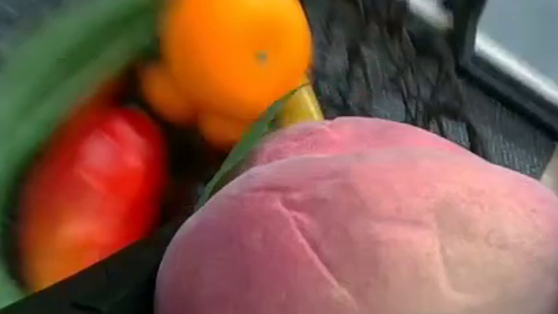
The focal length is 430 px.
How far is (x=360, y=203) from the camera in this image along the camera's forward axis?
0.225 feet

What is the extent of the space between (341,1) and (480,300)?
273mm

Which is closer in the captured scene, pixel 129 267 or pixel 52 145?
pixel 129 267

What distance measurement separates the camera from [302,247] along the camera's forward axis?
67 mm

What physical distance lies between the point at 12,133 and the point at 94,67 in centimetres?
5.4

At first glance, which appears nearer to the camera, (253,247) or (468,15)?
(253,247)

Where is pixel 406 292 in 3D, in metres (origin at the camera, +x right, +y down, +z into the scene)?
(0.019, 0.020, 0.062)

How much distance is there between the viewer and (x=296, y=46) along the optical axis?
0.775 ft

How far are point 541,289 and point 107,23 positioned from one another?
0.242m

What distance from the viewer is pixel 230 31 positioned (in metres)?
0.219

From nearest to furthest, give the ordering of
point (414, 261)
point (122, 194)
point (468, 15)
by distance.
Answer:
1. point (414, 261)
2. point (122, 194)
3. point (468, 15)

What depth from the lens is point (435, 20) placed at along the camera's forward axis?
0.305 m

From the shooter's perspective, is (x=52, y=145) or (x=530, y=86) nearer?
(x=52, y=145)

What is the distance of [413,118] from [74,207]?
0.220 metres

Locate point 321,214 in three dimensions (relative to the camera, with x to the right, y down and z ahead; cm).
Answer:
(0.7, 0.9, 6.9)

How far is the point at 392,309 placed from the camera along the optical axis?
0.200ft

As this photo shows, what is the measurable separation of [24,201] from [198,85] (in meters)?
0.116

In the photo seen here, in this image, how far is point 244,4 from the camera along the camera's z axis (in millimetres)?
219

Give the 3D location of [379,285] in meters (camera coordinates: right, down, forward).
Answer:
(0.015, 0.019, 0.062)

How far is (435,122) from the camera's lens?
11.90 inches

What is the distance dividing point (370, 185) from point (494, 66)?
0.294 metres

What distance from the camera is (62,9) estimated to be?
31.7 cm

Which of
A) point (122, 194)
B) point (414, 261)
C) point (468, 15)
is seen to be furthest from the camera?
point (468, 15)
